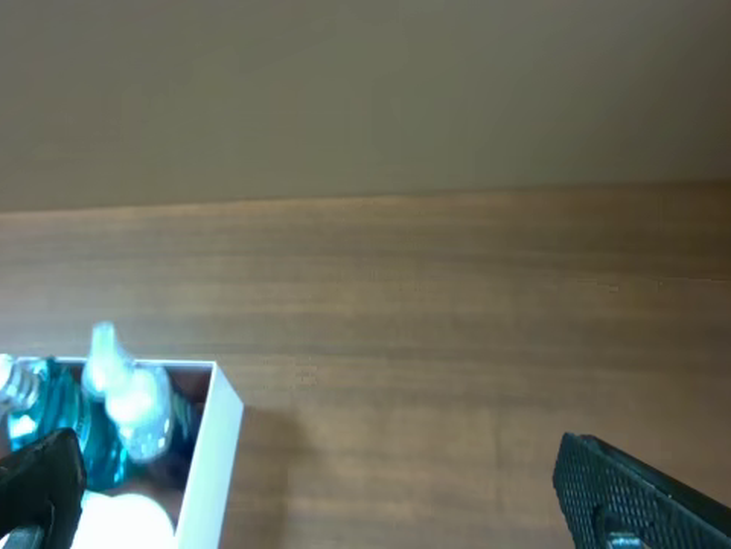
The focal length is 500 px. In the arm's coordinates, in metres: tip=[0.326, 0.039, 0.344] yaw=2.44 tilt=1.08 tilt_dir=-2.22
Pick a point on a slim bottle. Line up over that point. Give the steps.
Slim bottle: at (29, 386)
Going straight down, the gripper lands: below the picture
Offset right in the picture ≈ -0.238 m
Offset up in the picture ≈ 0.116 m
Picture right, in the arm's axes = (cos(yaw), sin(yaw)) = (cos(2.44), sin(2.44)) = (-0.764, 0.645)
Picture up, in the arm's axes = (-sin(yaw), cos(yaw)) = (-0.645, -0.764)
Move = offset right · picture right + offset up · picture up = -0.238 · (-0.764, 0.645) + 0.116 · (-0.645, -0.764) = (0.107, -0.242) m
Target = tip + move = (0.326, 0.039) + (0.107, -0.242) = (0.433, -0.203) m
Length of the move = √(0.107² + (-0.242)²) = 0.265 m
Lined up already (within 0.02 m)? 0.265 ≥ 0.02, so no
